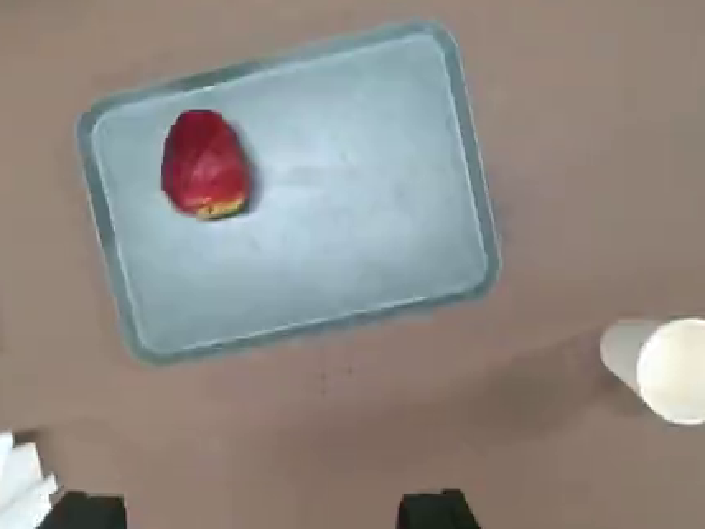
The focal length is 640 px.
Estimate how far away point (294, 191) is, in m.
0.578
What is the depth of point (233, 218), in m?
0.584
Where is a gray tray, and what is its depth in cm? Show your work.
Position in the image: (364, 226)
Edges: (98, 232), (478, 152)
Span in pixels = sqrt((478 - 98)^2 + (232 - 152)^2) = 388 px
Real span: about 35.4 cm
Distance = focal length * real span / span in pixels = 640 * 35.4 / 388 = 58.4 cm
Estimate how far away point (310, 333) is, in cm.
58.9
